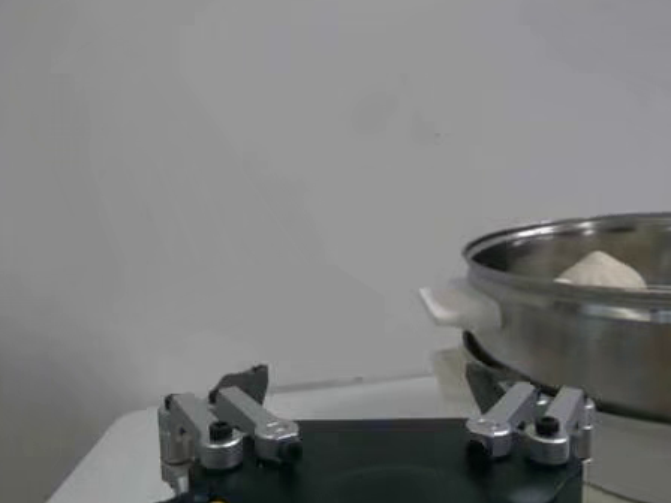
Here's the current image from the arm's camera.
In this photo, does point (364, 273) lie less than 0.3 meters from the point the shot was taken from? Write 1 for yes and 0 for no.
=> 0
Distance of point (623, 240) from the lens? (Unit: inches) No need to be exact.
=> 18 inches
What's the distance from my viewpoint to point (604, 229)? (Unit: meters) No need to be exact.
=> 0.47 meters
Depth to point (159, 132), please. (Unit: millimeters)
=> 607 millimeters
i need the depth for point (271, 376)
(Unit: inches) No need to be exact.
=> 26 inches
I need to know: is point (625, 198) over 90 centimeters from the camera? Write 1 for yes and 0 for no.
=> 0
